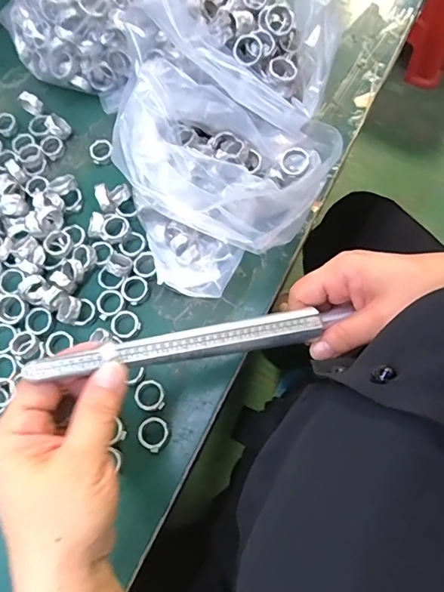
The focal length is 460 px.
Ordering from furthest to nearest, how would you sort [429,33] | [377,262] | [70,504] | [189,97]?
1. [429,33]
2. [189,97]
3. [377,262]
4. [70,504]

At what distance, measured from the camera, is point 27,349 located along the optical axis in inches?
13.39

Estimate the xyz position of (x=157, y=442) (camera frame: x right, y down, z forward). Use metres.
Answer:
(-0.044, 0.099, 0.315)

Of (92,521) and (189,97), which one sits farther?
(189,97)

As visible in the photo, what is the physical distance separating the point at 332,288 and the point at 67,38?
30.5 cm

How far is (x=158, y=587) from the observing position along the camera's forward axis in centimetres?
40.3

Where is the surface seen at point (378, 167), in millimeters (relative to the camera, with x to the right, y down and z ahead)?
(398, -327, 1179)

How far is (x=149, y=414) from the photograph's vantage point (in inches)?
12.74

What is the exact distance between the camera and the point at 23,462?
0.223 metres

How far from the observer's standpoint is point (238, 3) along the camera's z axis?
35.0cm

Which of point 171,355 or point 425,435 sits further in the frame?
point 171,355

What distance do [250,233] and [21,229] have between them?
0.609 ft

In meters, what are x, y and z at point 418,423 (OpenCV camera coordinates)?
(0.077, 0.050, 0.182)

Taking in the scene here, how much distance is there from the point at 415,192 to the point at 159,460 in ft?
3.488

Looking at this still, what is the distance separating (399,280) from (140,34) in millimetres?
259

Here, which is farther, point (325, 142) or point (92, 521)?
point (325, 142)

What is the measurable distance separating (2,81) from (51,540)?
406mm

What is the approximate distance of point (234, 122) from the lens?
34.8 centimetres

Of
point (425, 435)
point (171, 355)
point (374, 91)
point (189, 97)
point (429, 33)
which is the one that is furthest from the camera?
point (429, 33)

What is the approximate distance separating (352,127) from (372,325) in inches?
7.47

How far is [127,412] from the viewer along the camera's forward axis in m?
0.330

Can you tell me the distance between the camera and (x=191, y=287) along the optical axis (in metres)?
0.342

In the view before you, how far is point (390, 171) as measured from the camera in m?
1.180
